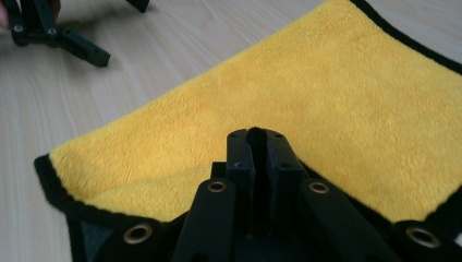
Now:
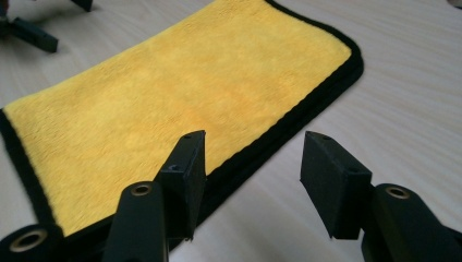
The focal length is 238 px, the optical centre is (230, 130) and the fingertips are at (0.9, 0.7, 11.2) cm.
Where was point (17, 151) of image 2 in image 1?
[63, 201]
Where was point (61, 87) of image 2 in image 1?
[113, 131]
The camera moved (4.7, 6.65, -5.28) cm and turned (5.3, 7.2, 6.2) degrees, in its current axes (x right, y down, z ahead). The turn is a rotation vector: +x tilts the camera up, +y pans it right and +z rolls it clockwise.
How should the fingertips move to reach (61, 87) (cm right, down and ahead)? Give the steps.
In image 1: (113, 131)
Lens distortion: small
With the camera's turn undone = (113, 131) rotated by (-5.3, -7.2, -6.2) degrees = (74, 169)
Disparity in y = 169 - 87 = 82 px
Pixels from centre = 169 - 130 = 39 px
Depth = (focal length * move down - pixels from centre * move ahead) / disparity = (238 * 6.65 - 39 * (-5.28)) / 82 = (1582.7 - (-205.92)) / 82 = 1788.62 / 82 = 21.8 cm
Right of the camera ≈ -15.7 cm
Down from the camera ≈ -4.0 cm
Offset = (right, down, depth) - fingertips = (-15.7, -4.0, 21.8) - (0.9, 0.7, 11.2) = (-16.6, -4.7, 10.6) cm
If I closed now, would that point be between the fingertips? no
